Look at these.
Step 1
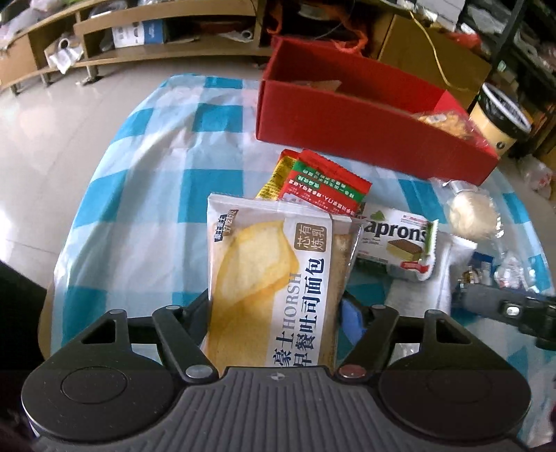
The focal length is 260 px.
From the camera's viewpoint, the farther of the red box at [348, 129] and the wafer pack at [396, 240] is the red box.
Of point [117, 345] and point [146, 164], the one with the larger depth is point [146, 164].
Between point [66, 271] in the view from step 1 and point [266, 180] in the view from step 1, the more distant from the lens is point [266, 180] in the view from step 1.
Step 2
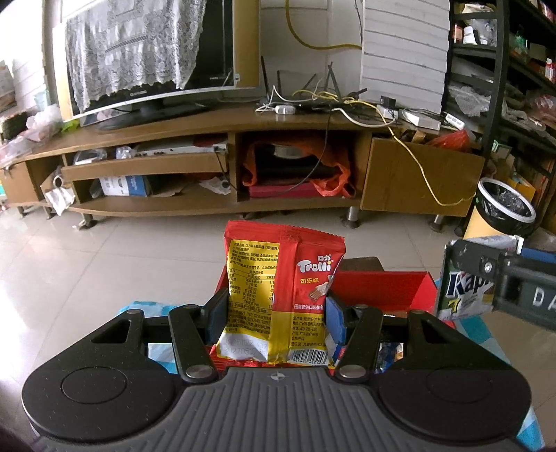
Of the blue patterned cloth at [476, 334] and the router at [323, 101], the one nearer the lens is the blue patterned cloth.
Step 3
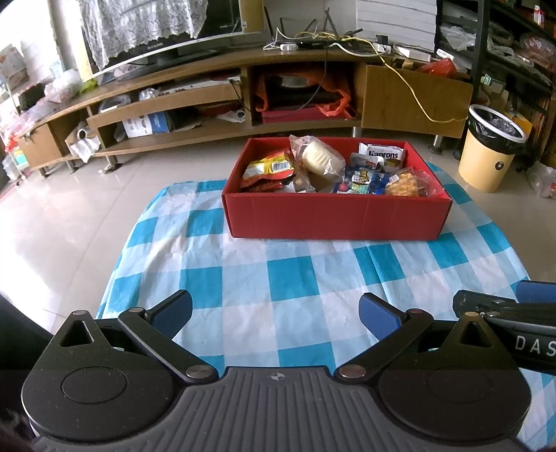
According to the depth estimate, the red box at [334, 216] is 295 millimeters from the camera.
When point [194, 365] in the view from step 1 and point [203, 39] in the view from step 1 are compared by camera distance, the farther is point [203, 39] in the view from step 1.
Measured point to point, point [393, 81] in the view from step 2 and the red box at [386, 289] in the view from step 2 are 902 millimeters apart.
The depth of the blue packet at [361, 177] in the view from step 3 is 343 millimeters.
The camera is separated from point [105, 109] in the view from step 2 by 772 millimeters.
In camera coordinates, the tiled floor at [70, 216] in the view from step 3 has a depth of 864 millimeters.
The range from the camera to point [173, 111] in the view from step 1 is 258 millimeters.
